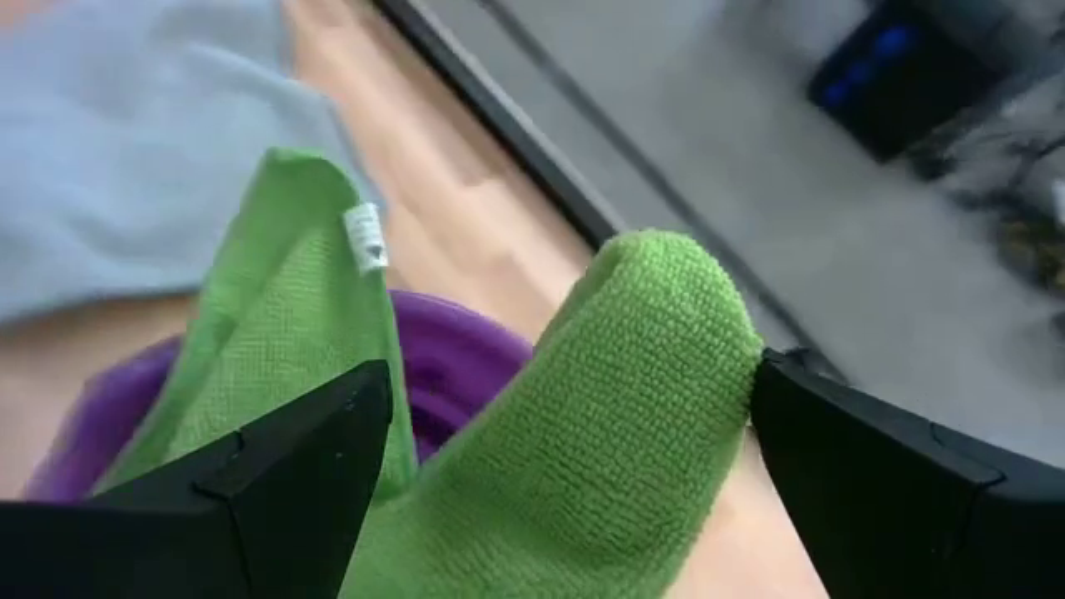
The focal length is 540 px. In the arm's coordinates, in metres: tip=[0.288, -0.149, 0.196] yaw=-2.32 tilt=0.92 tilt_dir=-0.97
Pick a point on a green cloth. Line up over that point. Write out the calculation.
Green cloth: pixel (641, 360)
Spot straight below the gripper: (581, 388)
Gap right in the picture ≈ 0.006 m
Gap up in the picture ≈ 0.002 m
Picture right, in the arm's axes = (cos(yaw), sin(yaw)) = (cos(-2.32), sin(-2.32)) = (-0.681, -0.732)
Picture up, in the arm's axes = (-sin(yaw), cos(yaw)) = (0.732, -0.681)
Move = gap right · picture right + gap up · picture up = 0.006 · (-0.681, -0.732) + 0.002 · (0.732, -0.681) = (-0.003, -0.006) m
Target = tip + move = (0.288, -0.149) + (-0.003, -0.006) = (0.285, -0.155) m
Length of the move = √((-0.003)² + (-0.006)²) = 0.007 m
Lined up before moving (within 0.02 m)? 0.007 < 0.02, so yes
